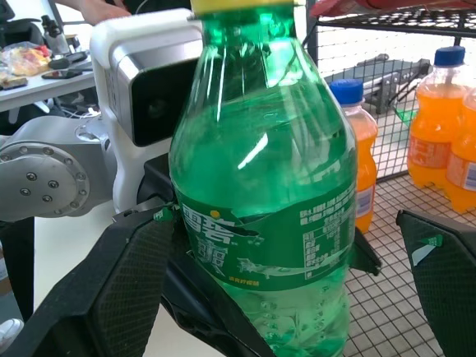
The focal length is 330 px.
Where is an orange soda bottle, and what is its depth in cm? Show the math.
Position in the image: (441, 92)
Edge pixels: (416, 184), (457, 46)
Apparent size = √((457 − 416)² + (184 − 46)²) = 144 px
Real size ≈ 15.7 cm
Depth = focal length × real size ÷ apparent size = 330 × 15.7 ÷ 144 = 36.0 cm
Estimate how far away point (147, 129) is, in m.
0.126
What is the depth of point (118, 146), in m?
0.142
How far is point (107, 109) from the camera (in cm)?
13.7
